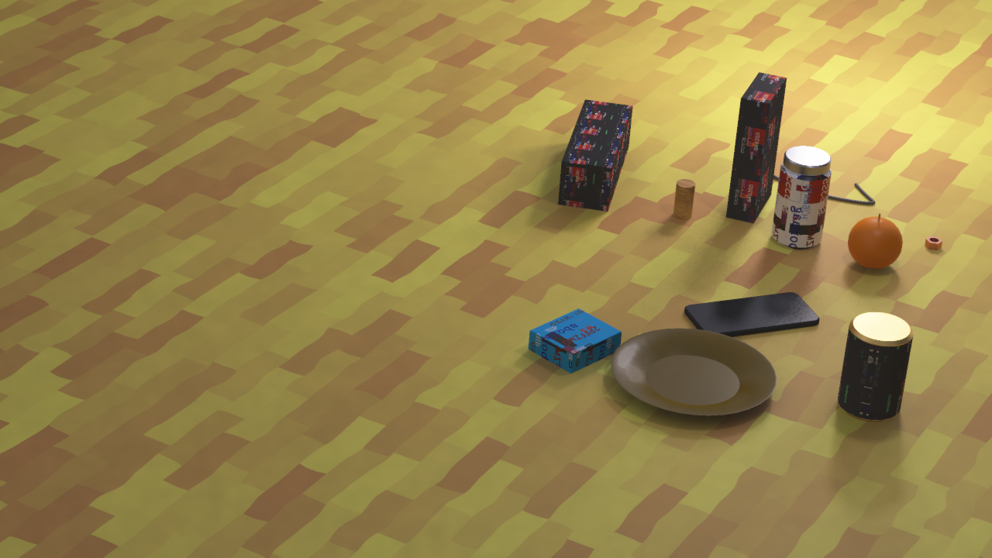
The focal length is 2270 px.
Estimate depth: the nut at (933, 242). The nut at (933, 242) sits about 3.04 m away.
What's the distance to the jar at (801, 198) from the camera position? 2.97 m.
The spot at (663, 17) — depth? I'd say 3.69 m.
How far into the scene is the box at (595, 155), counting from the camera? Roughly 3.08 m.
Using depth, how far is the jar at (801, 198) from the spot at (663, 17)? The distance is about 0.80 m.
is the spot at (725, 384) behind the spot at (827, 101) depth-wise
Write 1 for yes and 0 for no. 0
Depth estimate for the spot at (705, 409), please. Maybe 2.63 m.
nearer the camera? the spot at (631, 341) or the spot at (789, 96) The spot at (631, 341), it seems.
